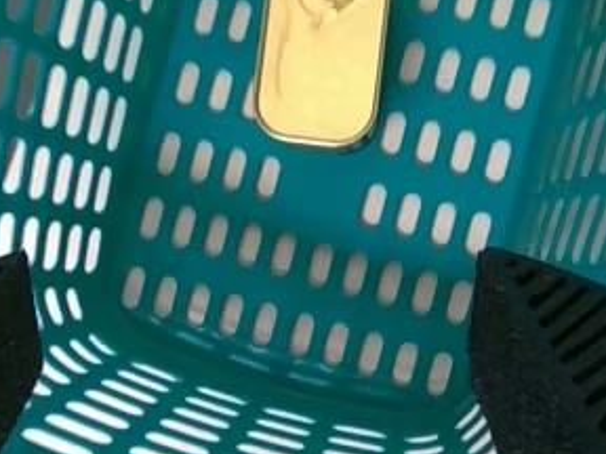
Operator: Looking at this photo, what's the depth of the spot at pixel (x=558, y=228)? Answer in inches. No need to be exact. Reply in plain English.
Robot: The photo places the spot at pixel (x=558, y=228) at a depth of 12 inches.
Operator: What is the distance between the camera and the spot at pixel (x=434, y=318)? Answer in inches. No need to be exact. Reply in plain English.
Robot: From the look of it, the spot at pixel (x=434, y=318) is 14 inches from the camera.
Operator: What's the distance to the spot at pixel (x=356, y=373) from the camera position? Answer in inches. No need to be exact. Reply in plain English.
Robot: The camera sees the spot at pixel (x=356, y=373) at a depth of 14 inches.
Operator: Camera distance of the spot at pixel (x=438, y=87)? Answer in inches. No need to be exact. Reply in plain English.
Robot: The range from the camera to the spot at pixel (x=438, y=87) is 14 inches.
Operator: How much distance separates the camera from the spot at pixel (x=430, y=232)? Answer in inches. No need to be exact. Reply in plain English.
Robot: From the look of it, the spot at pixel (x=430, y=232) is 14 inches from the camera.
